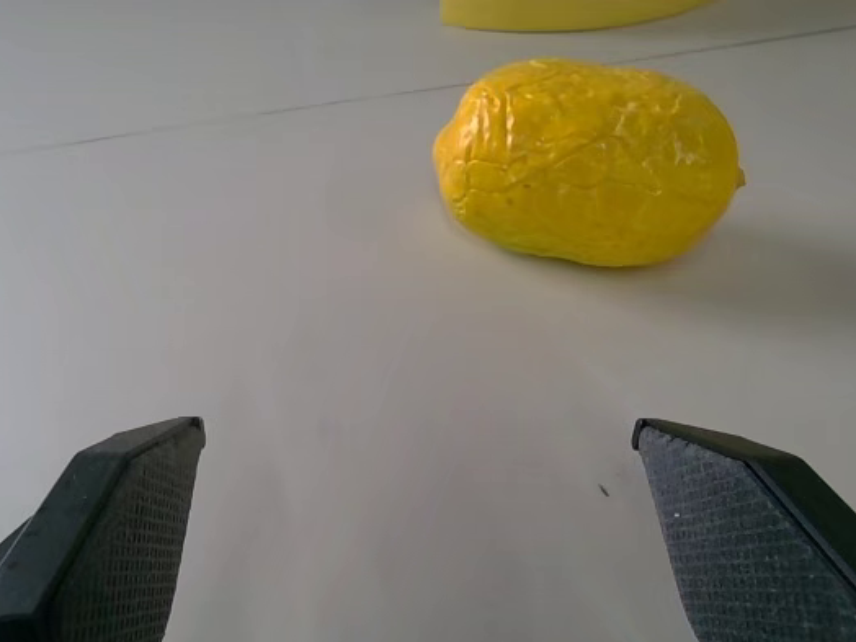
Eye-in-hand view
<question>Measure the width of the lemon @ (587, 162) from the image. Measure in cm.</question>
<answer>5.2 centimetres</answer>
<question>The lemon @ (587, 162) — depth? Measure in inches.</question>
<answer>6.5 inches</answer>
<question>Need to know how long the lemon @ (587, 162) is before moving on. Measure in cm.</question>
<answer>8.2 centimetres</answer>
